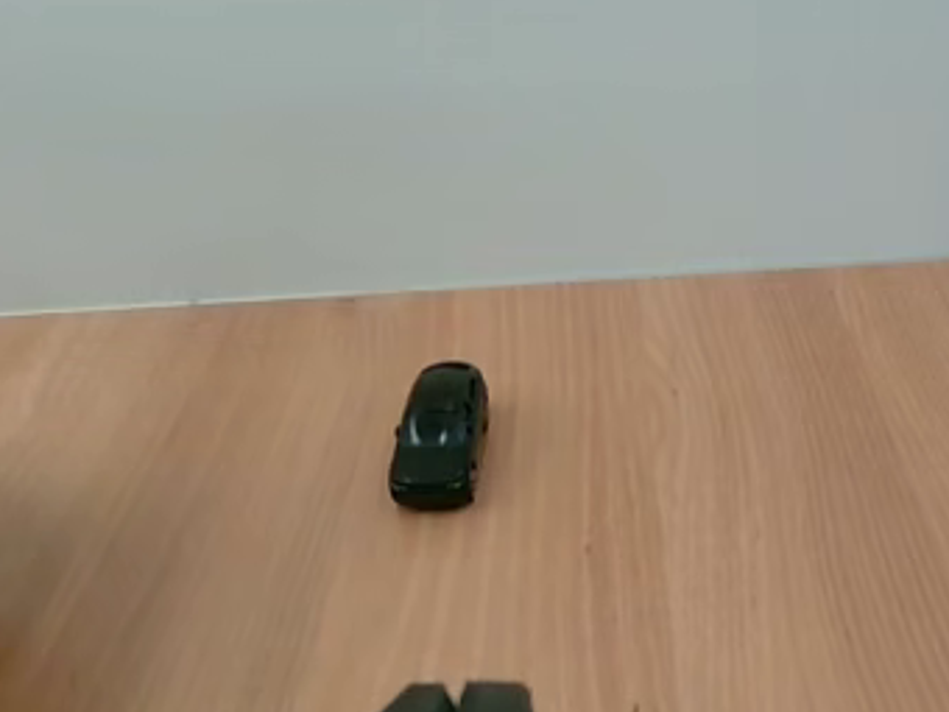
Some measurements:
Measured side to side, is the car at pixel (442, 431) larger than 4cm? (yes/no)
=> no
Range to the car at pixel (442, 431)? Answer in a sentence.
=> Seen from the camera, the car at pixel (442, 431) lies at a depth of 36.5cm.
